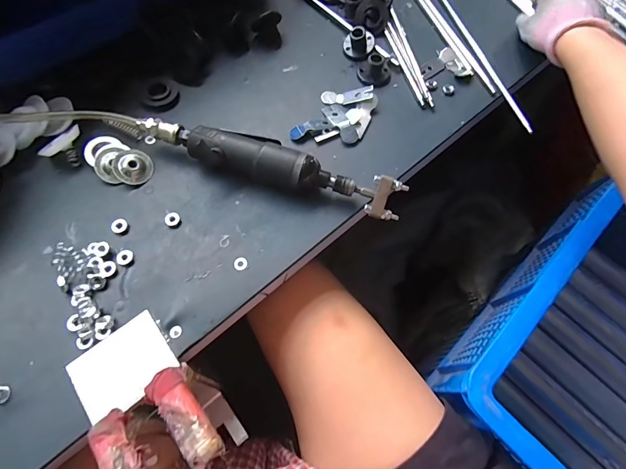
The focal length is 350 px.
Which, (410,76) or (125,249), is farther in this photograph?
(410,76)

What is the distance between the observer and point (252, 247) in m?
0.353

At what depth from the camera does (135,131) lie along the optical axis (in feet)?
1.289

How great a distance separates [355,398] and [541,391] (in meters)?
0.492

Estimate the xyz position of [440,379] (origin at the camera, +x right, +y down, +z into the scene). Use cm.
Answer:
(18.9, 21.4, 53.7)

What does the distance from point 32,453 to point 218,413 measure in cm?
16.5

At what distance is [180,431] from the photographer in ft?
0.865

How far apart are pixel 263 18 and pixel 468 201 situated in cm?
50.3

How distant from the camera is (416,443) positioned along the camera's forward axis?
36.0 centimetres

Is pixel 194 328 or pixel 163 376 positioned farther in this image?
pixel 194 328

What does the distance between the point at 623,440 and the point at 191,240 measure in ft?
2.572

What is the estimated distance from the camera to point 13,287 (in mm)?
334

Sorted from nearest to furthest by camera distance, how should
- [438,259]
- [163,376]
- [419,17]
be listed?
[163,376] → [419,17] → [438,259]

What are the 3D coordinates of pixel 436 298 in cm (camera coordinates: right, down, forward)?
(24.6, 12.6, 71.1)

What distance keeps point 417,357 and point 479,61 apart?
52.7cm

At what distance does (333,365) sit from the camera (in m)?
0.375

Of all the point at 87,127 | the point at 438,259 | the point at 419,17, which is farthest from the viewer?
the point at 438,259

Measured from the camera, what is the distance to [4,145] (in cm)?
37.0

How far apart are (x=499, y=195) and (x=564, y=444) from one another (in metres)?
0.469

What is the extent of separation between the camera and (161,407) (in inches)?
10.61

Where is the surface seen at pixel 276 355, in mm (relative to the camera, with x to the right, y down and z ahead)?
(-41, 135, 403)

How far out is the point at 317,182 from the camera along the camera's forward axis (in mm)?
362

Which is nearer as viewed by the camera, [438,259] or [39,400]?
[39,400]
